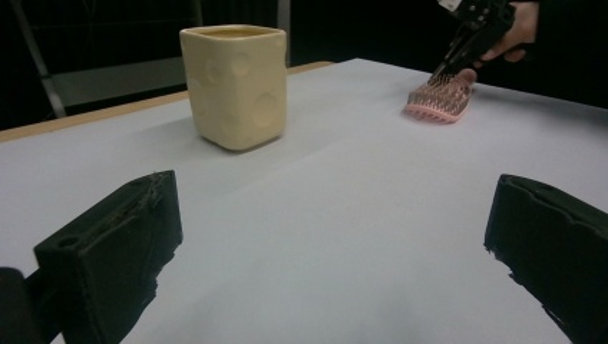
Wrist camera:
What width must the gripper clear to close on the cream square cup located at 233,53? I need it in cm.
about 9.6 cm
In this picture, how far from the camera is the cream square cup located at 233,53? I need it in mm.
about 262 mm
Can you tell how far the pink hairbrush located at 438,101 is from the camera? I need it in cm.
about 40.9 cm
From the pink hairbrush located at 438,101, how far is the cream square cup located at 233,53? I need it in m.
about 0.279 m
